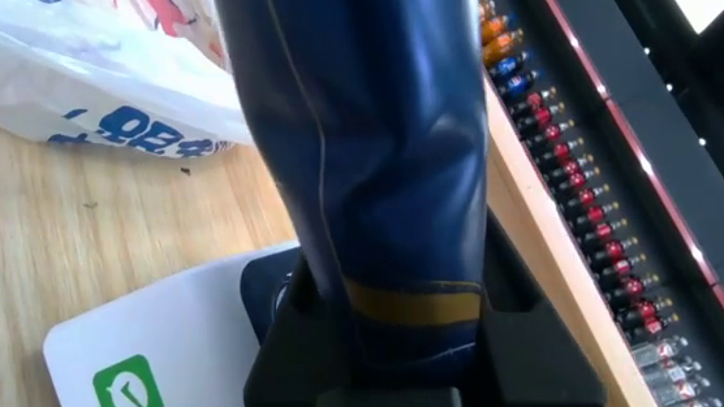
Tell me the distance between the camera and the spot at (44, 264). I'd estimate 14 centimetres.
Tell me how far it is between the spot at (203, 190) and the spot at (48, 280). About 10 centimetres.
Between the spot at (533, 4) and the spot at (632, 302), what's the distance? About 149 centimetres apart.
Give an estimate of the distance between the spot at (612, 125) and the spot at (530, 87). About 40 centimetres, straight-line.
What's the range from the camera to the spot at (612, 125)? Its depth is about 190 centimetres.
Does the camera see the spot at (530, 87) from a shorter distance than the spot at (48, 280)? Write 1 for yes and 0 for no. 0
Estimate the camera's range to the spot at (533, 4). Approximately 211 centimetres.
